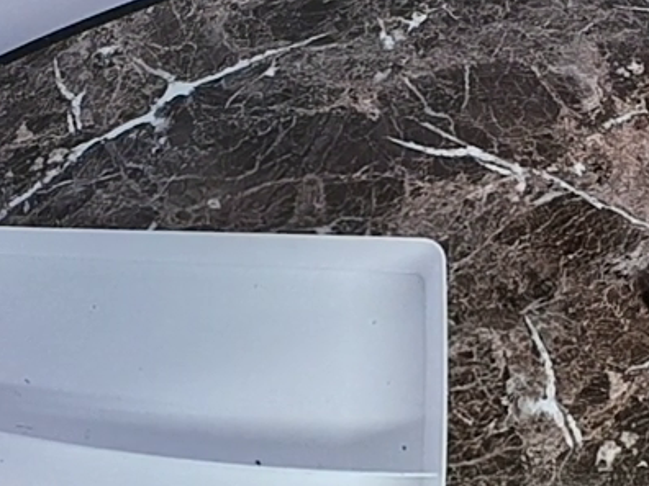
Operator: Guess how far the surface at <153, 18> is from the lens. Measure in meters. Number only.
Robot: 0.355
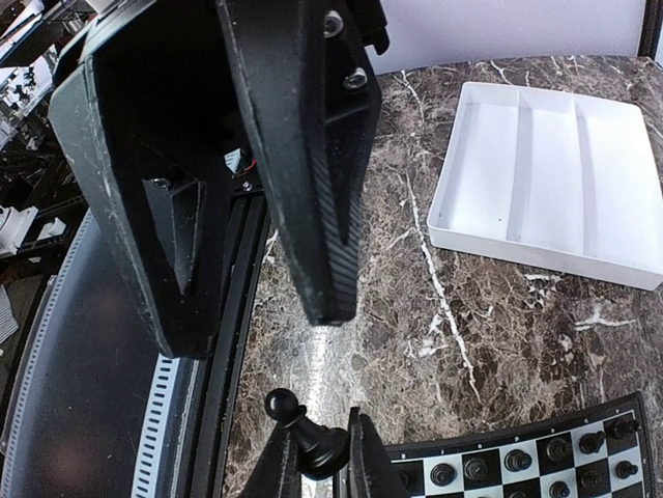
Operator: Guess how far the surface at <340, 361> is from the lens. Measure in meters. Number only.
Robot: 0.335
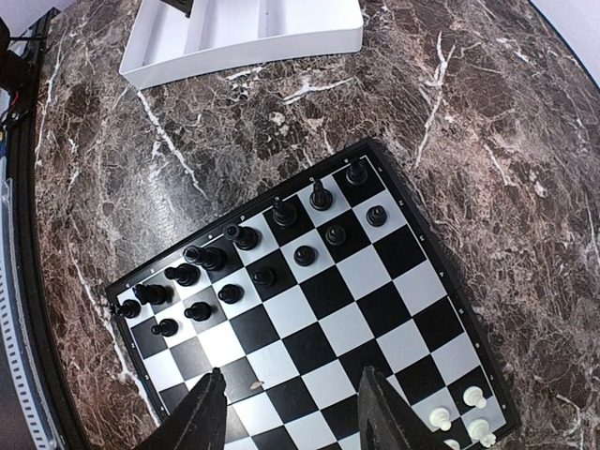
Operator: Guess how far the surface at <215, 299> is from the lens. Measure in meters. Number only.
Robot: 0.249
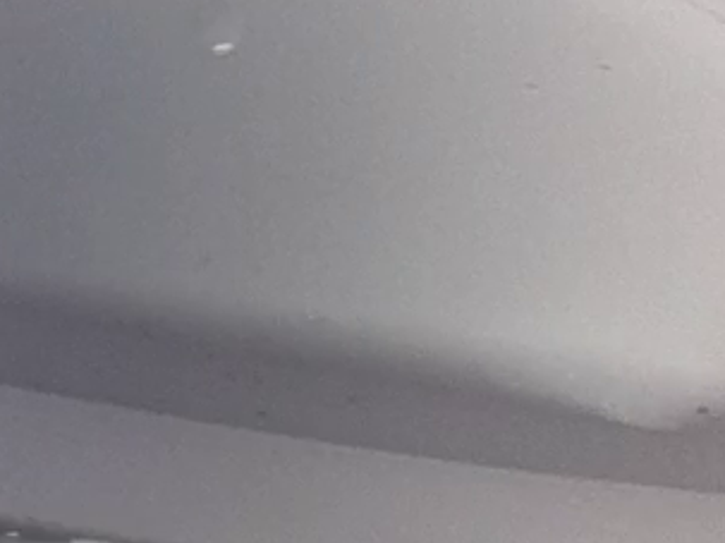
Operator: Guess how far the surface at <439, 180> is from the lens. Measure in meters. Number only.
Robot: 0.108
